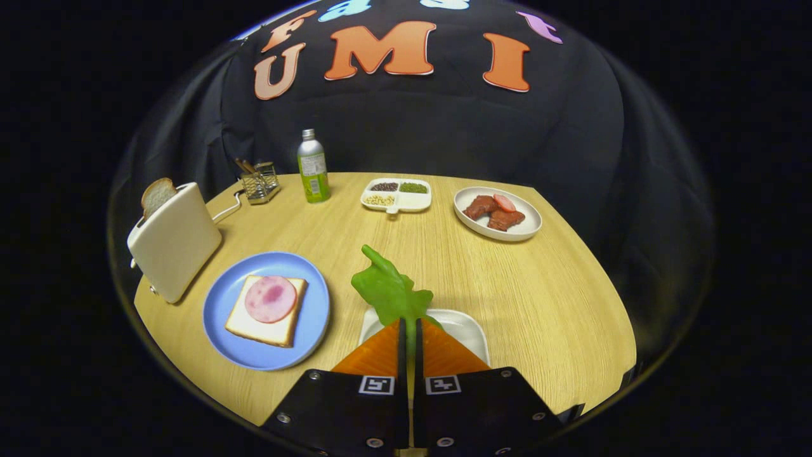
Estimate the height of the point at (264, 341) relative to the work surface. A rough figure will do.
3 centimeters.
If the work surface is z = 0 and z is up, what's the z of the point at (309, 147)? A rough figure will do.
16 centimeters.
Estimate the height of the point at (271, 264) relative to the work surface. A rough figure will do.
2 centimeters.
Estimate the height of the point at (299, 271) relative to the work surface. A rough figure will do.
2 centimeters.
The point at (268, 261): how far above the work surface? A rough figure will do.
3 centimeters.
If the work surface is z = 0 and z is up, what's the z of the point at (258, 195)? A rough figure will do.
4 centimeters.
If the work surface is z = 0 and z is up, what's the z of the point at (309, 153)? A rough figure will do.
14 centimeters.
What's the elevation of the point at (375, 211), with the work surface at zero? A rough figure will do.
0 centimeters.
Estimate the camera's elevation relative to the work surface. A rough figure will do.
24 centimeters.
